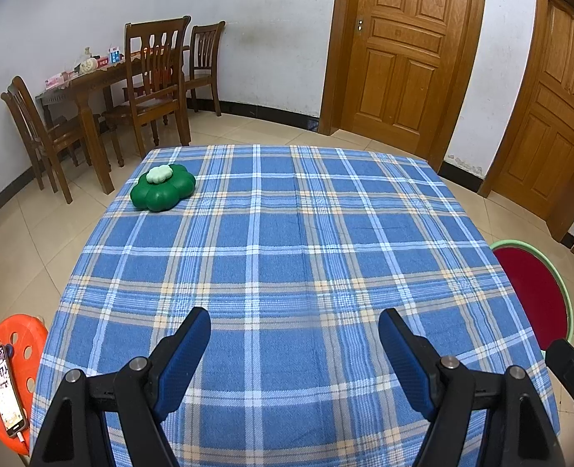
<question>What's the distance to point (114,155) from the camera position (cm)? Roughly is fine. Answer in a sentence.</question>
<answer>The distance between the lens and point (114,155) is 164 centimeters.</answer>
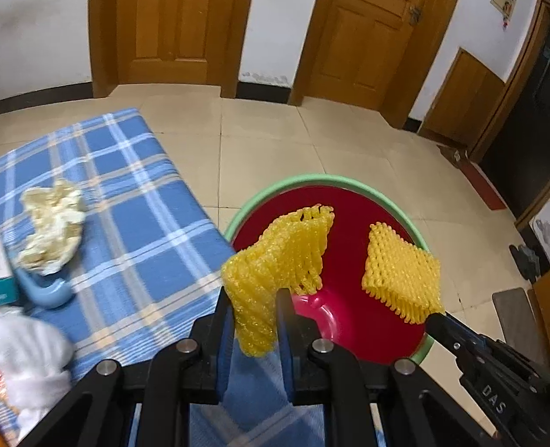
<question>What's the distance to point (305,117) from the camera position (cm)? Roughly is fine. Answer in a sentence.</question>
<answer>The distance between the lens and point (305,117) is 162 centimeters.</answer>
